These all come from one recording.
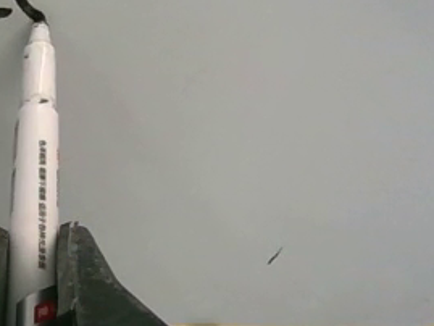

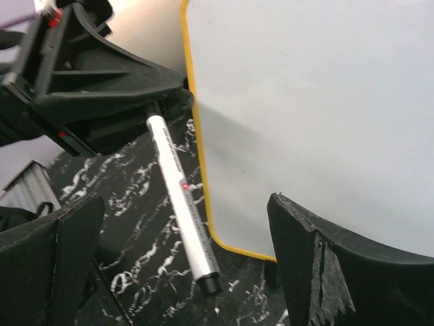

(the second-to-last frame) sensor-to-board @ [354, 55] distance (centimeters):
20.4
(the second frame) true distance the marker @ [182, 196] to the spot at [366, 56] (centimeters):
16.8
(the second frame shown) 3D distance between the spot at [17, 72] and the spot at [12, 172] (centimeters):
60.4
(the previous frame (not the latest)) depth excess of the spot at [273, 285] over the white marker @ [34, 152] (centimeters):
13.0
